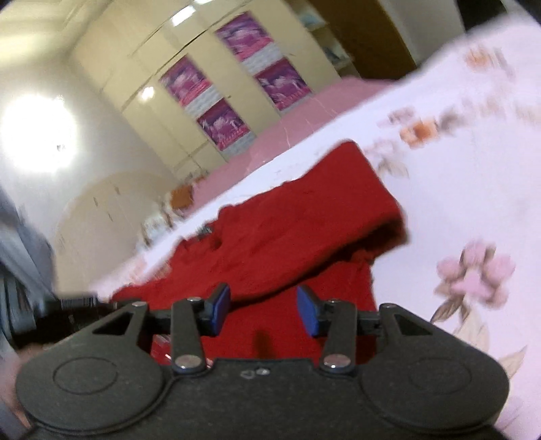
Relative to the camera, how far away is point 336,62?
88.30 inches

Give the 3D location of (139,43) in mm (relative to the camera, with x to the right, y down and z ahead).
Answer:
(-1274, -1934, 1804)

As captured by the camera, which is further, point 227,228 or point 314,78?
point 314,78

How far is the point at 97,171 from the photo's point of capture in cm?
170.1

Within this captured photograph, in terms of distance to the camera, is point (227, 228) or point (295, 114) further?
point (295, 114)

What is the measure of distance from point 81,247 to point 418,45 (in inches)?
154.68

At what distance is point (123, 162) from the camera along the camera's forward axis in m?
2.013

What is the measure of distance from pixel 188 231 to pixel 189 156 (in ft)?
7.731

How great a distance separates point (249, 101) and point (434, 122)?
2.399 m

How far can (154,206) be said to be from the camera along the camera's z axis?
2.075 m

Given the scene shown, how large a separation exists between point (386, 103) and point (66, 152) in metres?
2.129

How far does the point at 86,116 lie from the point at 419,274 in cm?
266.7

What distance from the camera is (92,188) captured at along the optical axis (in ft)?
5.059

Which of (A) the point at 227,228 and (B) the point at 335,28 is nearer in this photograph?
(A) the point at 227,228

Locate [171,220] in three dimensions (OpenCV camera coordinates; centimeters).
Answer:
(-58.1, -7.3, 150.8)

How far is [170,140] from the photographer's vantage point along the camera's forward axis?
2.481 meters

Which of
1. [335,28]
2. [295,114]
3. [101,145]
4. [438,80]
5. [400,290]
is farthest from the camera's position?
[335,28]

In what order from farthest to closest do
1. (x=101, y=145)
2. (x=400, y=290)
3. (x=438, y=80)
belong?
(x=101, y=145) > (x=438, y=80) > (x=400, y=290)

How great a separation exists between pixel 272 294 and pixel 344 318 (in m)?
0.117

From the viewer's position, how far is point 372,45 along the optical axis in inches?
85.81

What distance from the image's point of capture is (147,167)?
2.292m

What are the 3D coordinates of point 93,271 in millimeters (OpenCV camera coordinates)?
(-1047, 242, 1276)

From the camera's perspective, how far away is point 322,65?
6.784 ft
